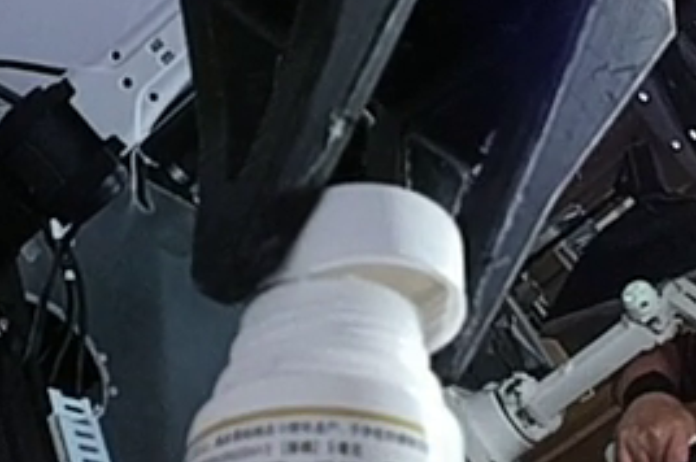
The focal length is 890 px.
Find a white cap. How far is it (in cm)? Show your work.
Location: (383, 234)
Opposite edges: (306, 223), (462, 287)
Span in pixels = sqrt((462 - 306)^2 + (287 - 223)^2) = 169 px
Real span ≈ 2.2 cm
Depth = focal length * real span / span in pixels = 890 * 2.2 / 169 = 11.6 cm
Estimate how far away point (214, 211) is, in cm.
12.5
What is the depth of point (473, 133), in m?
0.163
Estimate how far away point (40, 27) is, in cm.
79.1
